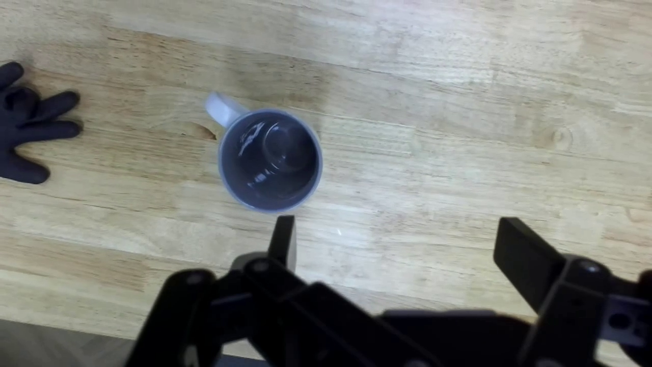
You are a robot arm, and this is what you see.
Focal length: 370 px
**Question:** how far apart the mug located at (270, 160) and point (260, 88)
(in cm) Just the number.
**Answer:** 8.0

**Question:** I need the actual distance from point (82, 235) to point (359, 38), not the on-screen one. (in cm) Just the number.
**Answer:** 40.2

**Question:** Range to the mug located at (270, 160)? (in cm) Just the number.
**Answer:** 42.4

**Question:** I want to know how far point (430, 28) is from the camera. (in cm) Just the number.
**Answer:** 39.3

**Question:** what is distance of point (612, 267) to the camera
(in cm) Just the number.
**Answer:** 44.6

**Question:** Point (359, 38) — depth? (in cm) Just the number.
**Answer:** 39.7

